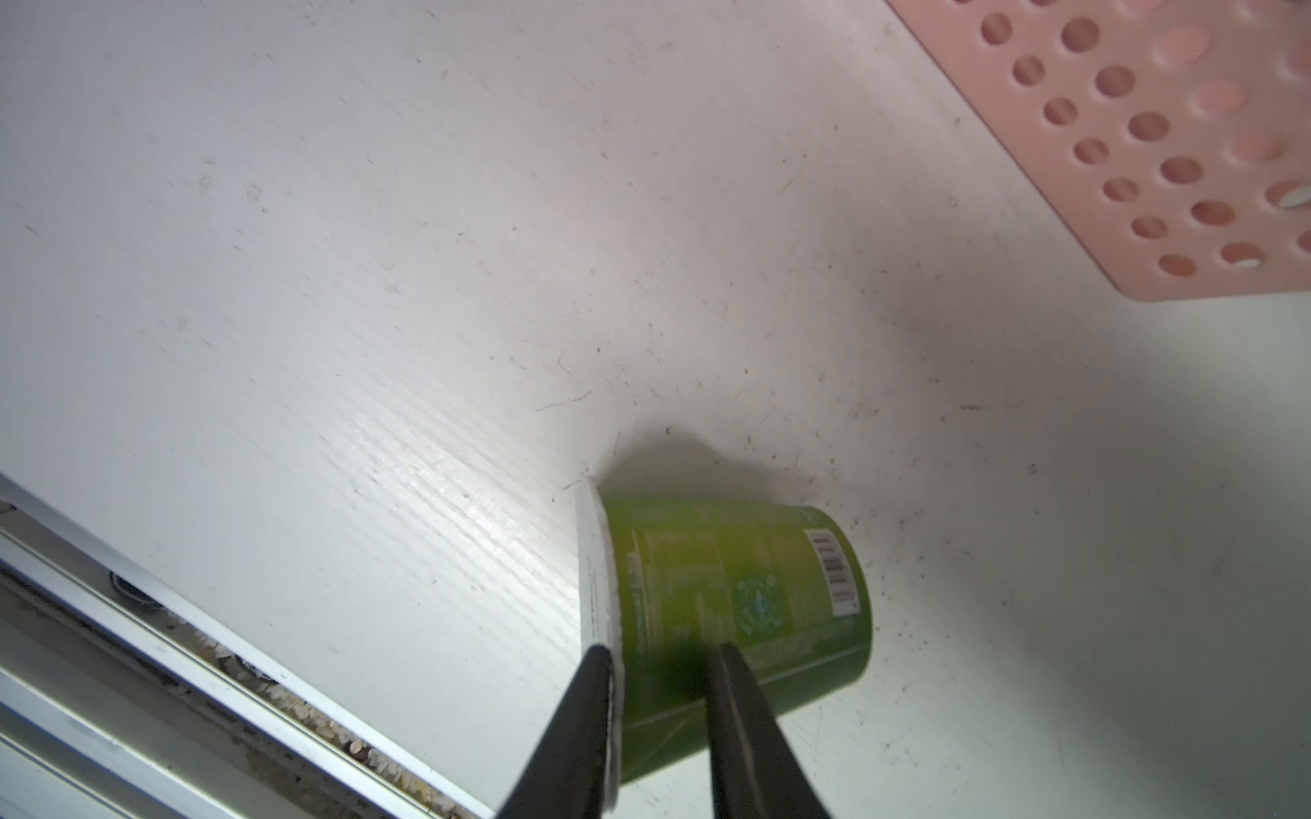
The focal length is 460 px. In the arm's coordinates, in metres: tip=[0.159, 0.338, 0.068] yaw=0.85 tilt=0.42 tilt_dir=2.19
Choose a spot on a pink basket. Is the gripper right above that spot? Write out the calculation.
Pink basket: at (1144, 104)
Where the gripper would land: (659, 667)
Offset right in the image ≈ 0.128 m
Offset up in the image ≈ 0.124 m
Image right, in the arm's axes = (cos(yaw), sin(yaw)) = (cos(0.85), sin(0.85)) = (0.660, 0.751)
Image up, in the arm's axes = (-sin(yaw), cos(yaw)) = (-0.751, 0.660)
Move = offset right × image right + offset up × image up = 0.128 × (0.660, 0.751) + 0.124 × (-0.751, 0.660) = (-0.009, 0.178) m
Target = tip + move = (0.159, 0.338) + (-0.009, 0.178) = (0.150, 0.516) m
Distance to move = √((-0.009)² + 0.178²) = 0.178 m
Lined up (within 0.02 m)? 0.178 ≥ 0.02, so no
